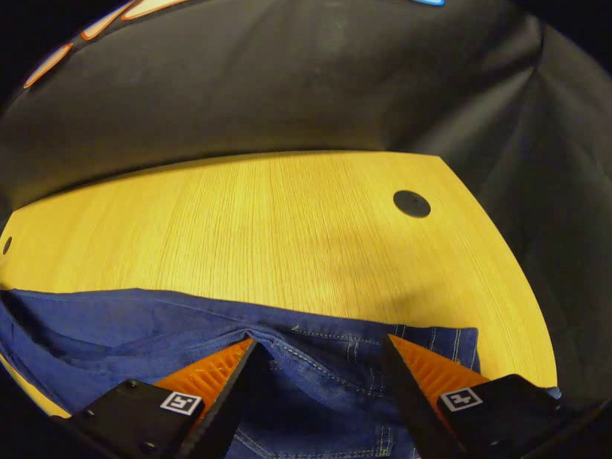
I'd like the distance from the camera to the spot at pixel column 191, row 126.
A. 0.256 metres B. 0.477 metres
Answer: A
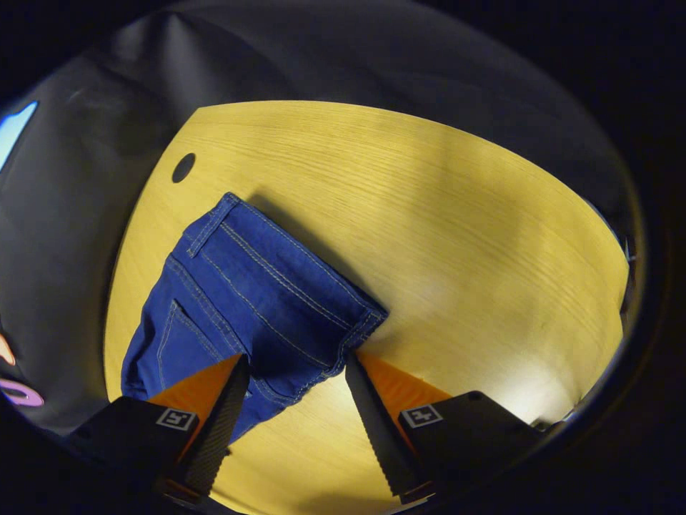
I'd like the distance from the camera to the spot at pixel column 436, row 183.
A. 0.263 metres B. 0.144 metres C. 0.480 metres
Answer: B
